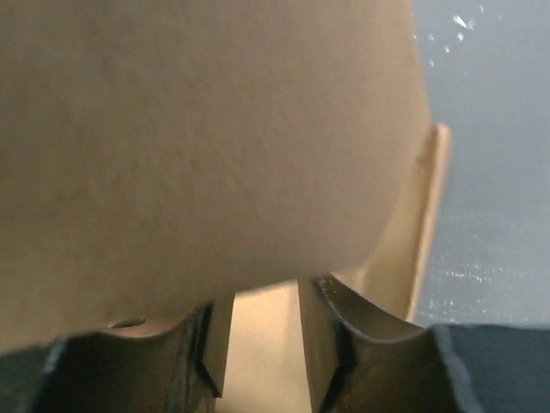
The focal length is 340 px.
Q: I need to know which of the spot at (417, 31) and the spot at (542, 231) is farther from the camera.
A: spot at (417, 31)
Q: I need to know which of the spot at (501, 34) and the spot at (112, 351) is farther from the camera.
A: spot at (501, 34)
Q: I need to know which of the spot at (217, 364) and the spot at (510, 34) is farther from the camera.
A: spot at (510, 34)
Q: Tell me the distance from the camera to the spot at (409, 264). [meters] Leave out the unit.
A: 0.203
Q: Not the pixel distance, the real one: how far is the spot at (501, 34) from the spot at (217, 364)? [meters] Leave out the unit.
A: 0.255
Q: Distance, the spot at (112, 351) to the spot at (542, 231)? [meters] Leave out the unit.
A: 0.229
